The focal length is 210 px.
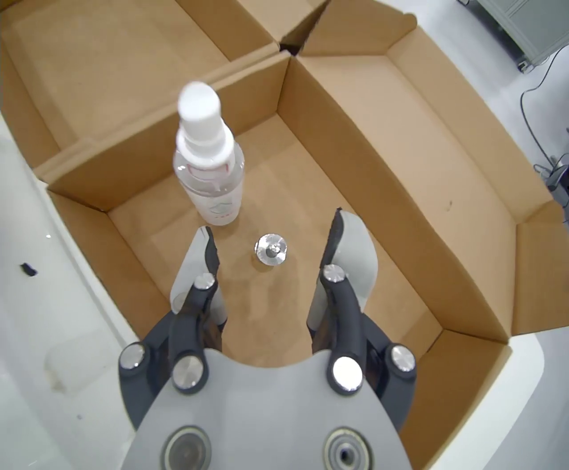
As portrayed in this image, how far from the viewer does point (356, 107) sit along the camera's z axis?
0.18 m

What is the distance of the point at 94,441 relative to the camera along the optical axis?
0.521 feet

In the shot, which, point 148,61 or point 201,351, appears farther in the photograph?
point 148,61

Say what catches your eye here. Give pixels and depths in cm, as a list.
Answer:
- box [400,156]: 18.4 cm
- upright spray bottle [210,177]: 10.5 cm

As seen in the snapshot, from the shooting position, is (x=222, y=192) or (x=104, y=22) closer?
(x=222, y=192)

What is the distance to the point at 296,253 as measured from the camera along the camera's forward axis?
0.21 meters

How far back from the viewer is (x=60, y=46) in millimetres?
210

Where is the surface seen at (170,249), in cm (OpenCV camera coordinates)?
(-9.5, 2.1, 19.2)

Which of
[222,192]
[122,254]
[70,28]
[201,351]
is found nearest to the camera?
[201,351]

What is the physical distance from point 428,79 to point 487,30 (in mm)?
2494

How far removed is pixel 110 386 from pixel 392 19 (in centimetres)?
46.5

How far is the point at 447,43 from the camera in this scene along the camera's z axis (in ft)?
4.43

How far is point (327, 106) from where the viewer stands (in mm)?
181

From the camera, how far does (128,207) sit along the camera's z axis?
0.19 m

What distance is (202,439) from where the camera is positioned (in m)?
0.04

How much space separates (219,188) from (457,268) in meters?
0.20

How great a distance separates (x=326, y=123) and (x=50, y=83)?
0.28m

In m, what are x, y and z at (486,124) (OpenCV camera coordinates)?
(0.288, -0.137, 0.265)
